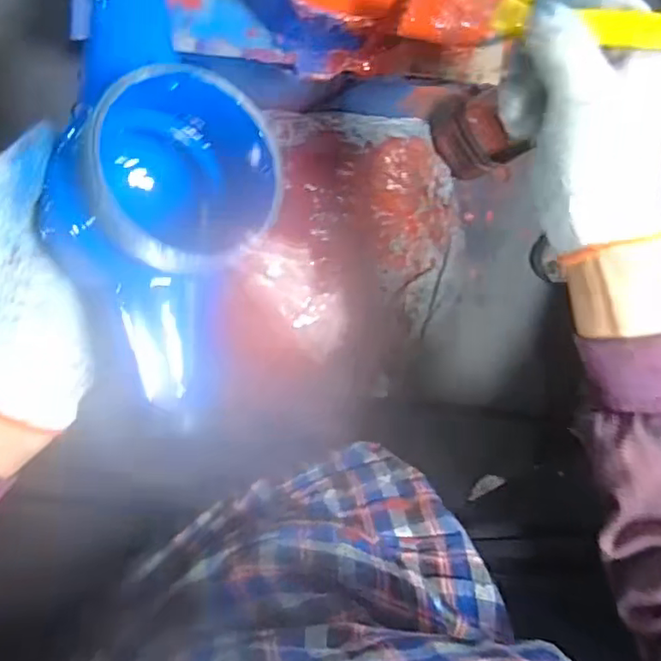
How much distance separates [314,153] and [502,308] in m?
0.30

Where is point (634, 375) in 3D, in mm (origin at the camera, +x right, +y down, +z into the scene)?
(152, 20, 328)

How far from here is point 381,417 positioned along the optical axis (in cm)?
73.3

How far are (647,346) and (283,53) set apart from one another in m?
0.36

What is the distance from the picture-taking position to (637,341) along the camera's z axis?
0.33 meters

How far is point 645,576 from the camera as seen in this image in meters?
0.34

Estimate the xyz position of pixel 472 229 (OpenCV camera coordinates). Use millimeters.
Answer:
(173, -133, 753)

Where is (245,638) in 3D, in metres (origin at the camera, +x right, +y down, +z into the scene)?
(-0.045, 0.150, 0.306)

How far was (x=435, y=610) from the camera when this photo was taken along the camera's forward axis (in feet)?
1.26

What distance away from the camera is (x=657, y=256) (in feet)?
1.02

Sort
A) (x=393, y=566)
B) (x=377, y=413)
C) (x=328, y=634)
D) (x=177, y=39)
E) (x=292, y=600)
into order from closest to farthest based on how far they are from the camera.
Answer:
(x=328, y=634) < (x=292, y=600) < (x=393, y=566) < (x=177, y=39) < (x=377, y=413)

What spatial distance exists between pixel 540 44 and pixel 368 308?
17.60 inches

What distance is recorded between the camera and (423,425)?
2.439ft

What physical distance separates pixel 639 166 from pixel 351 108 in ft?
1.52

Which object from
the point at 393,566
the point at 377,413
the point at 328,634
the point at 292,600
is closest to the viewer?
the point at 328,634

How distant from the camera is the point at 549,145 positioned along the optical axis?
0.32 meters

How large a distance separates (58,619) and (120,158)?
11.19 inches

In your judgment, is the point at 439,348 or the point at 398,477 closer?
the point at 398,477

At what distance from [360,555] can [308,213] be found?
44.3 centimetres

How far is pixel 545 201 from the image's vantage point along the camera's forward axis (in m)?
0.33

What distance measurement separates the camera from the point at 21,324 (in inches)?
9.46

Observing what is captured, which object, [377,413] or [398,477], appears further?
[377,413]

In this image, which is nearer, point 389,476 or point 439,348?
point 389,476
